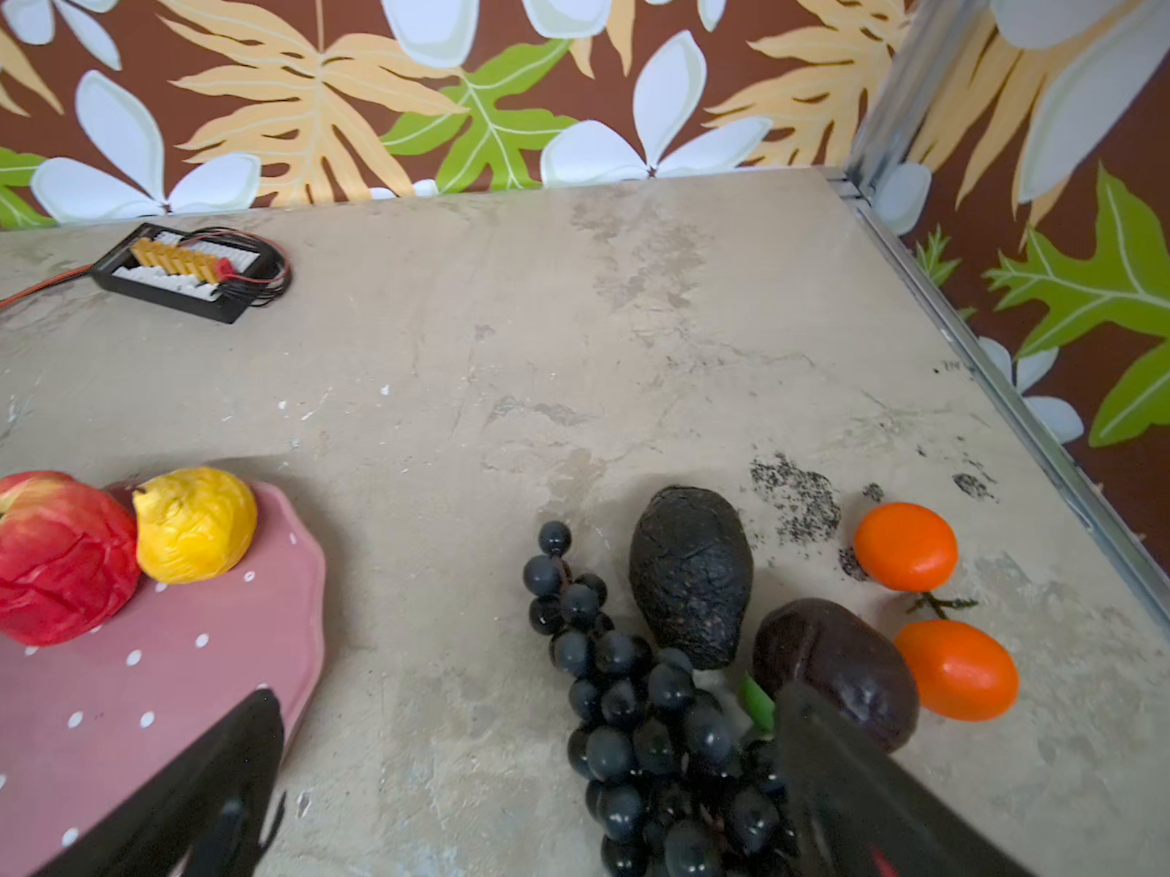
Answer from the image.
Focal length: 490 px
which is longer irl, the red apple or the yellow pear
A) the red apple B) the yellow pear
A) the red apple

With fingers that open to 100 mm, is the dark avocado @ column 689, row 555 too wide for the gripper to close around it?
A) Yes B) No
B) No

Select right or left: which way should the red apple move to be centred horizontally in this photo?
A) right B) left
A) right

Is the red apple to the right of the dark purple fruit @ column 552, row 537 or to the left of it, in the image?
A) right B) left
B) left

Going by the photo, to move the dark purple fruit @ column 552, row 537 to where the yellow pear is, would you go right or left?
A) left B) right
A) left

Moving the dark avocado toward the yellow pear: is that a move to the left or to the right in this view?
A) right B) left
B) left

